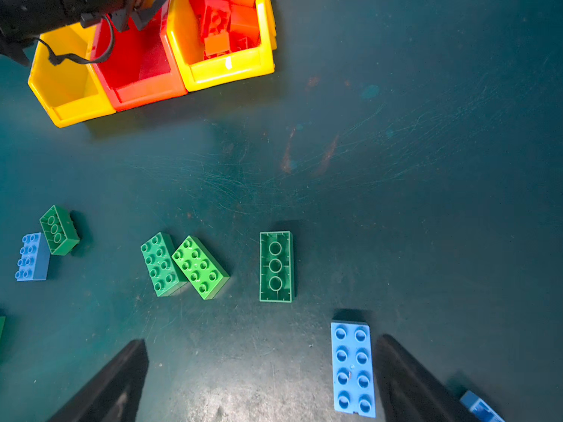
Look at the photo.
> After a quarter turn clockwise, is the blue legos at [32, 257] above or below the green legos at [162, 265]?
Above.
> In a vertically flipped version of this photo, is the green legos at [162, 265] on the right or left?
Left.
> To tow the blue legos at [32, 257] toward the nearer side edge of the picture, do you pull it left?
Yes.
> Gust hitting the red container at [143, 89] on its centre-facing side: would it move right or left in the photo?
Left.
